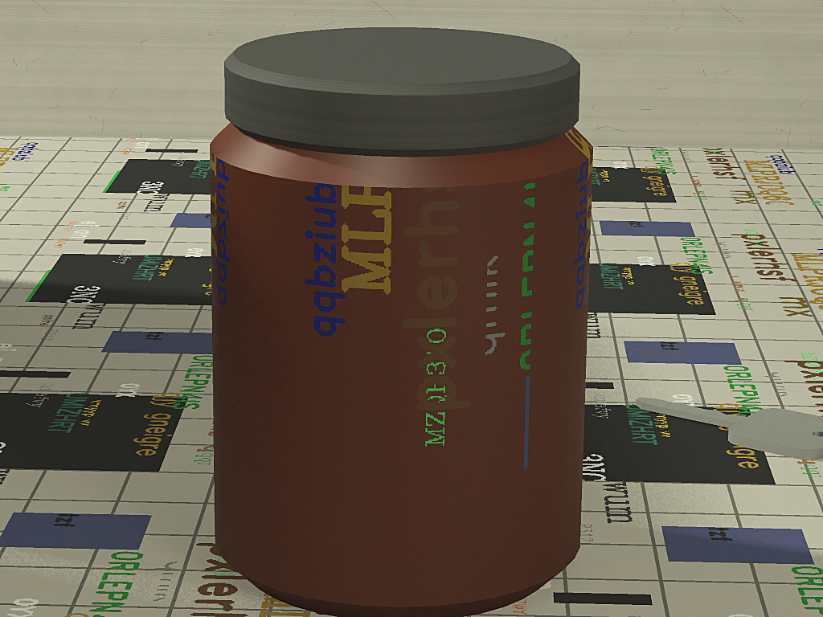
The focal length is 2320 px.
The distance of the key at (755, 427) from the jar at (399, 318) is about 173 millimetres.
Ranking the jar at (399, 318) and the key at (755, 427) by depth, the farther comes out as the key.
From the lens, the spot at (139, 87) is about 972 millimetres away.
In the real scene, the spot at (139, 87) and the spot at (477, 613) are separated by 517 millimetres, point to point.
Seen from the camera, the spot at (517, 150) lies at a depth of 473 millimetres.
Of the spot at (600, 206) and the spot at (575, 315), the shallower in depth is the spot at (575, 315).
